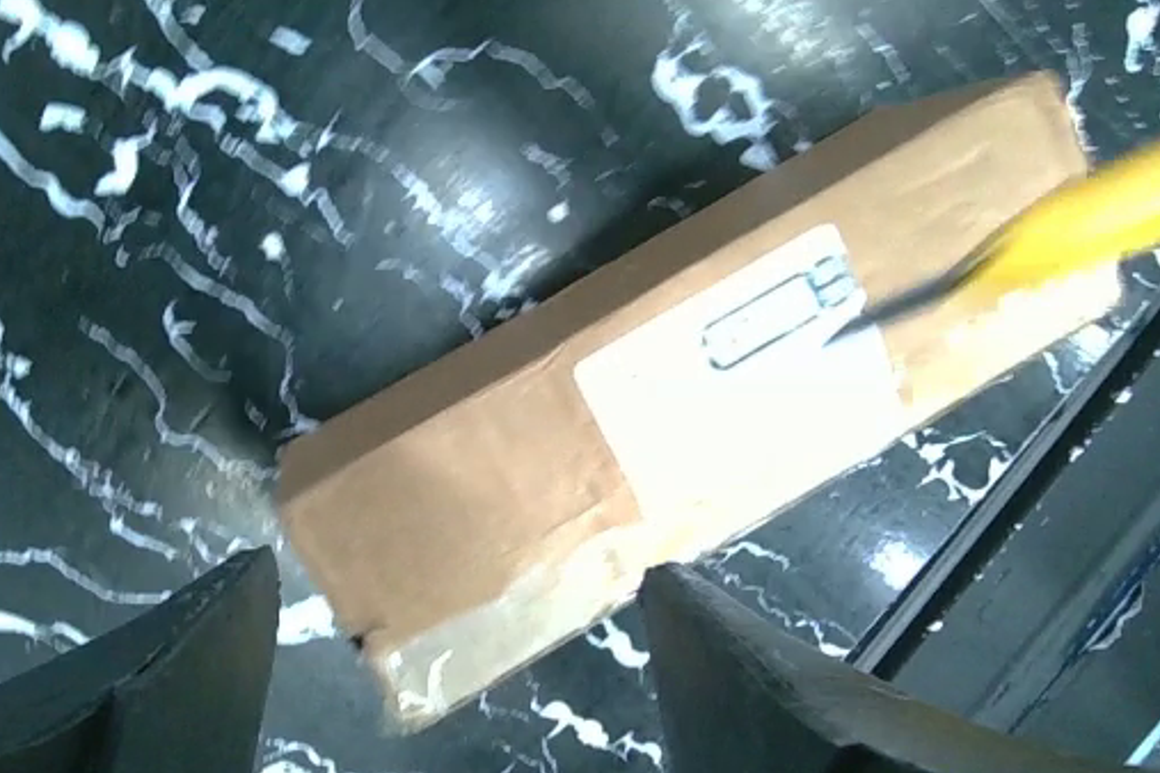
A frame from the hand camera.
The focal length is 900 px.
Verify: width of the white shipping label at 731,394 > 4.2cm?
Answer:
yep
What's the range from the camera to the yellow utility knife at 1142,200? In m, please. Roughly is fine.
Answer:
0.10m
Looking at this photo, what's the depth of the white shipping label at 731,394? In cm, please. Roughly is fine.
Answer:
23cm
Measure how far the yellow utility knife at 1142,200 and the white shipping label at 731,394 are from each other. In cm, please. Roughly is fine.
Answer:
13cm
